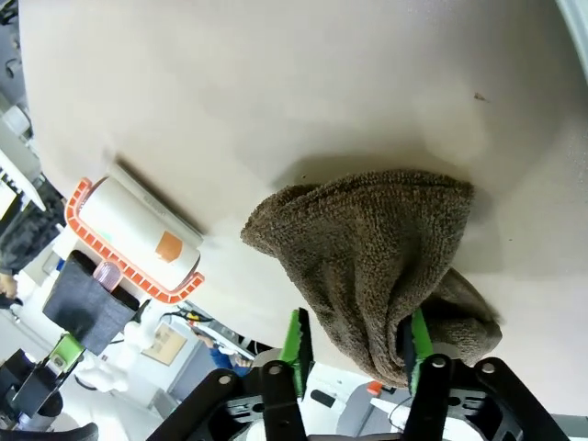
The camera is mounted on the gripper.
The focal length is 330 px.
Pick the nearer of the cloth near x=367, y=239 and pixel x=58, y=182. Tell me briefly.
Answer: I'd say the cloth near x=367, y=239.
How far into the scene is pixel x=83, y=406, counting from the camera? Answer in centimetres. Tell me briefly.
Answer: Close to 323.8 centimeters.
7.7 centimeters — is pixel x=440, y=163 closer than that to the camera? Return a boolean.
Answer: False
What distance separates pixel x=162, y=247 from the camera? Answer in centimetres. Tell me briefly.
Answer: The depth is 23.8 centimeters.
Determine whether pixel x=514, y=357 is located at a distance greater than 30 centimeters from the camera. Return a boolean.
Answer: False
Which one is closer to the lens, pixel x=565, y=169 or pixel x=208, y=236, in this image? Tell me briefly.
Answer: Pixel x=565, y=169 sits closer.
Checking: how far is pixel x=208, y=236 from pixel x=58, y=182? Answer in centimetres. Tell me briefly.
Answer: It's about 43.8 centimeters.
